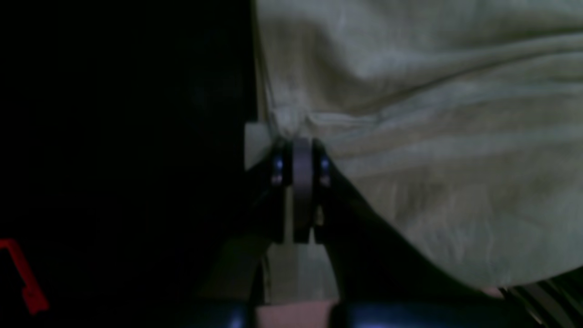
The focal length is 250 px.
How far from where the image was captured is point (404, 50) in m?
0.133

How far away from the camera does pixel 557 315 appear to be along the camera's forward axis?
0.255 meters

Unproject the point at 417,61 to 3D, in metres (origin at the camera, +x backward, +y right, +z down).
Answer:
(-0.132, 0.065, -0.056)

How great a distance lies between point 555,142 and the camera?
0.143m

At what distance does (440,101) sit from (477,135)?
1.35 inches

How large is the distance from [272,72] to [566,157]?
180 mm

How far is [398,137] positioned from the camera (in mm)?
140

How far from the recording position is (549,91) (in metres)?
0.137

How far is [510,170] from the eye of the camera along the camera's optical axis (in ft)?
0.498

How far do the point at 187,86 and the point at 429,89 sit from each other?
132mm

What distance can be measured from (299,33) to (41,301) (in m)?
0.228

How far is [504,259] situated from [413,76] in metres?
0.135

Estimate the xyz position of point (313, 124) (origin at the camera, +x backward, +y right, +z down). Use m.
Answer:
(-0.134, 0.009, -0.023)

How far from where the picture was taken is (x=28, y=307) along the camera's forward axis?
15.2 cm

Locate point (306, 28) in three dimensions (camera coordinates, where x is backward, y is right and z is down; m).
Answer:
(-0.122, 0.005, -0.068)

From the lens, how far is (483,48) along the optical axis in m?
0.133

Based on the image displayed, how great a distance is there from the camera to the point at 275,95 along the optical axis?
130 millimetres

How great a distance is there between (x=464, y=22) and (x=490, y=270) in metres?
0.151
